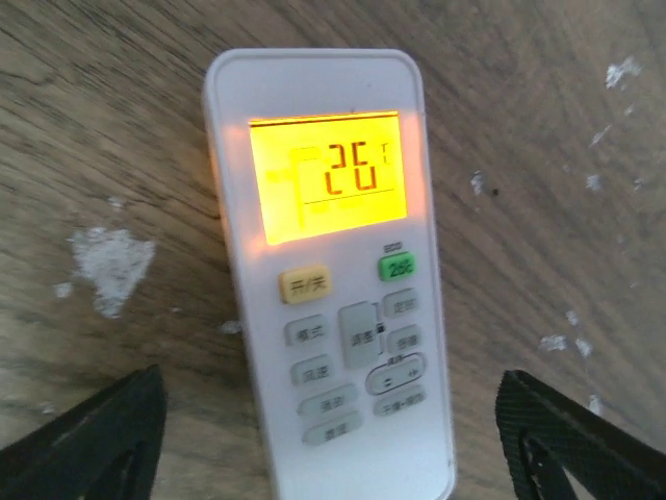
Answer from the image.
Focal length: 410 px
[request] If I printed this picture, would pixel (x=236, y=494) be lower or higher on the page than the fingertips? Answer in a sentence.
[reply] Pixel (x=236, y=494) is lower in the picture.
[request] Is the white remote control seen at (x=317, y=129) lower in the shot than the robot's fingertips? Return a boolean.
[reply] False.
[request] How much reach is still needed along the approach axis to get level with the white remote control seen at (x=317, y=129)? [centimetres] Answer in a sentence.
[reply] In the pointing direction, the distance still to close between the jaws and the white remote control seen at (x=317, y=129) is 2.5 cm.
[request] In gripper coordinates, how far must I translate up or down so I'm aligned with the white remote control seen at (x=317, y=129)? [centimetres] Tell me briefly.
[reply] It's 5.7 cm up in the gripper's frame.
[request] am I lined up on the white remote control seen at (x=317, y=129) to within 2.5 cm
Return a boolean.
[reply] false
